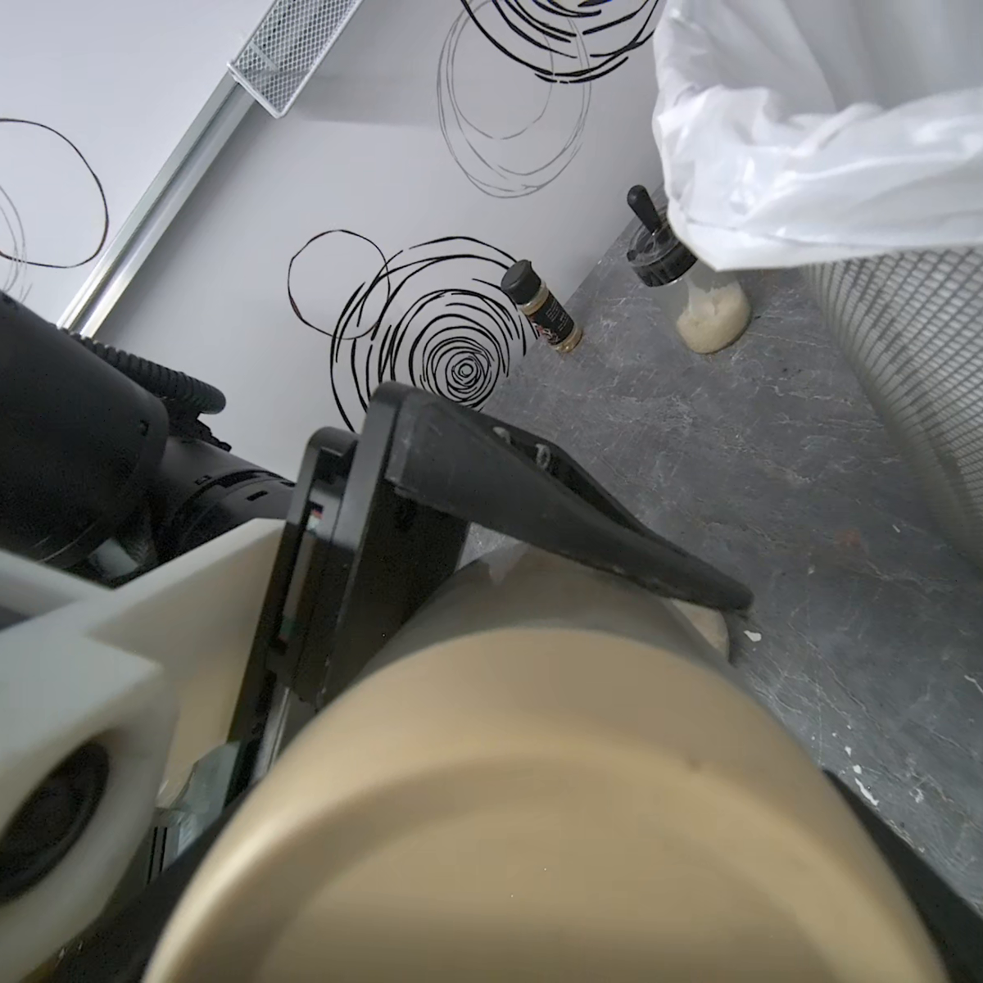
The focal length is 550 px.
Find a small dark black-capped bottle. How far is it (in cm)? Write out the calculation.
Pixel: (523, 284)
Endpoints: (509, 268), (572, 350)
Span in the image = sqrt((572 - 509)**2 + (350 - 268)**2) = 103 px
True span ~ 11.3 cm
Distance = focal length * true span / span in the image = 550 * 11.3 / 103 = 60.3 cm
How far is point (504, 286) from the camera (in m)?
0.60
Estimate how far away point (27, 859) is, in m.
0.06
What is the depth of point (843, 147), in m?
0.09
